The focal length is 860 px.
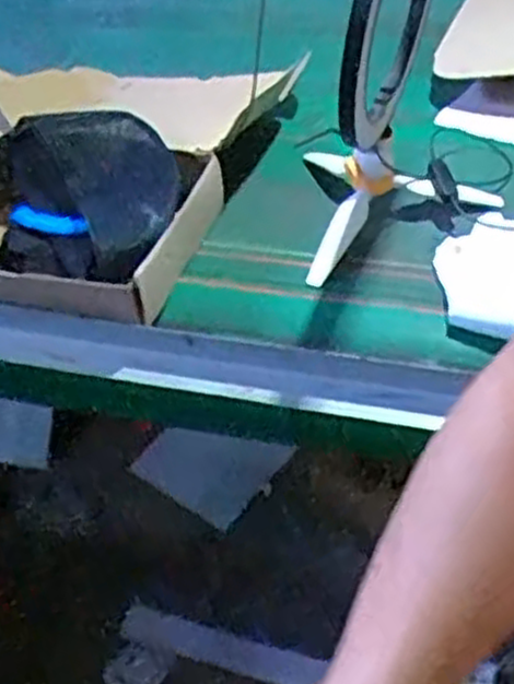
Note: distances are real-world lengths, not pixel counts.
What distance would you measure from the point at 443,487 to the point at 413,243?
1.547 feet

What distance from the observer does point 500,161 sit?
92.7cm

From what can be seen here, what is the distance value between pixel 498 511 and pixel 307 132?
709 millimetres

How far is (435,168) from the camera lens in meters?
0.887

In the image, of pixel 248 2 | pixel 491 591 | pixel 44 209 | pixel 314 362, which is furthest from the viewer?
pixel 248 2

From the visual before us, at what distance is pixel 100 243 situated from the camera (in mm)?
825

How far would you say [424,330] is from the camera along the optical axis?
2.555 feet

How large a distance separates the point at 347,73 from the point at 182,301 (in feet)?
0.920

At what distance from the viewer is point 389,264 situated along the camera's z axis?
837 millimetres

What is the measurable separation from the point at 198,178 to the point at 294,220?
18.4 cm

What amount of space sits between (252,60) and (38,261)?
0.926m

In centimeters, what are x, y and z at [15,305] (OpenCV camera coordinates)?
(-22.3, -3.4, 79.5)

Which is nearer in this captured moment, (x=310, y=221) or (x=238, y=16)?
(x=310, y=221)

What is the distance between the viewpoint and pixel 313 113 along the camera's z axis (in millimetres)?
1054

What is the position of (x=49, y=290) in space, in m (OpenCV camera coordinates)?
(-0.190, -0.048, 0.790)

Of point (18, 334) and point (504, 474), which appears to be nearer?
point (504, 474)

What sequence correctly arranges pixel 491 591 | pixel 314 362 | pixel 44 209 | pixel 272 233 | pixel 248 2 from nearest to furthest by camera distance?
pixel 491 591 → pixel 314 362 → pixel 44 209 → pixel 272 233 → pixel 248 2

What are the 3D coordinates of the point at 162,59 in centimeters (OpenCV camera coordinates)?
(-16.6, -49.6, 147.4)

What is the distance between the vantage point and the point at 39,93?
1.073 m

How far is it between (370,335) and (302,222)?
272 mm

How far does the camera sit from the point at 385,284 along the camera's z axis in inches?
32.44

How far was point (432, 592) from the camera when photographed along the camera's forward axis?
39.0cm
